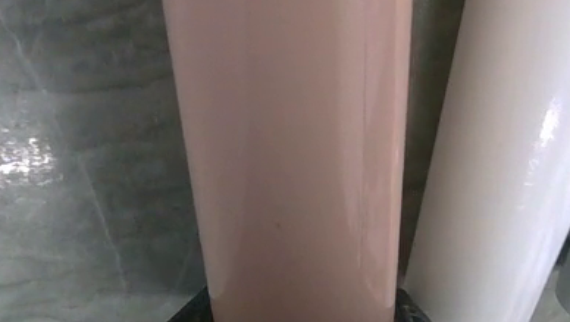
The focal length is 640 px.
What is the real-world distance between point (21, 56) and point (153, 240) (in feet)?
0.151

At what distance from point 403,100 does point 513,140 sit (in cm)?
3.0

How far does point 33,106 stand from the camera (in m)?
0.121

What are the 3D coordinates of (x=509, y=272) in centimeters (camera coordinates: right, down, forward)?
(4.8, 2.4, 13.0)

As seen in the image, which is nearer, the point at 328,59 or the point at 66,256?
the point at 328,59

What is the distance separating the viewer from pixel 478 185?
0.398 ft

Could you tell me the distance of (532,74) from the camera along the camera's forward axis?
0.352 feet

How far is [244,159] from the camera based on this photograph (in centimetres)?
9.1

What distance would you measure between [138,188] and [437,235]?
0.208 feet

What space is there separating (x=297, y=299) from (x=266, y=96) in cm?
3.4

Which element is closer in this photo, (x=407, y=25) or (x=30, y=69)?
(x=407, y=25)

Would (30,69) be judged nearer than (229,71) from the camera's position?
No

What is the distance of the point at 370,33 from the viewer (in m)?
0.084

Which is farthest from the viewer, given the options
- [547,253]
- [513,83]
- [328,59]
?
[547,253]

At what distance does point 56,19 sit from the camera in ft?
0.377

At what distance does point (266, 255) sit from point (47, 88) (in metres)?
0.053

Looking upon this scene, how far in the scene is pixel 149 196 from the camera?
0.135 metres

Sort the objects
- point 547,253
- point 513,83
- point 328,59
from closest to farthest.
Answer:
point 328,59 < point 513,83 < point 547,253

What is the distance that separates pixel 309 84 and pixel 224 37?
12mm

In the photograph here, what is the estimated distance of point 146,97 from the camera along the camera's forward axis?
12.5 cm

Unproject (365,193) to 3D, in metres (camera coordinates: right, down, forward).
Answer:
(0.012, 0.005, 0.095)

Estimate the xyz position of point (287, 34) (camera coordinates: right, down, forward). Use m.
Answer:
(0.001, -0.015, 0.081)

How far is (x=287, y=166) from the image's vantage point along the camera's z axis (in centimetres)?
9.0
